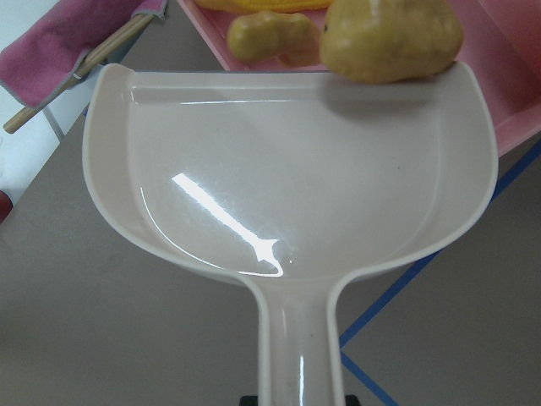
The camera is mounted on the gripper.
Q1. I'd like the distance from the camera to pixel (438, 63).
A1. 8.8 inches

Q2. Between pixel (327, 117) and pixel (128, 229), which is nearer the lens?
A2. pixel (128, 229)

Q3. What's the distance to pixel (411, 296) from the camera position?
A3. 15.9 inches

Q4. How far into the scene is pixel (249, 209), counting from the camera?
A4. 8.3 inches

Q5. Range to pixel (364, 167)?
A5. 8.7 inches

